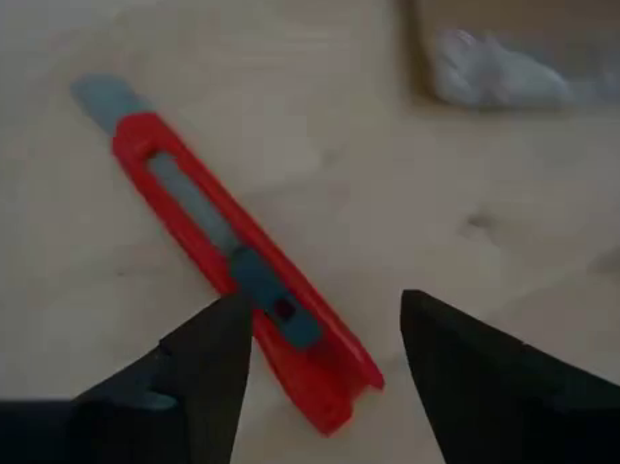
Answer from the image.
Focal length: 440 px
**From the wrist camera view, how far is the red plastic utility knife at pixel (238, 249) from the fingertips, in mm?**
67mm

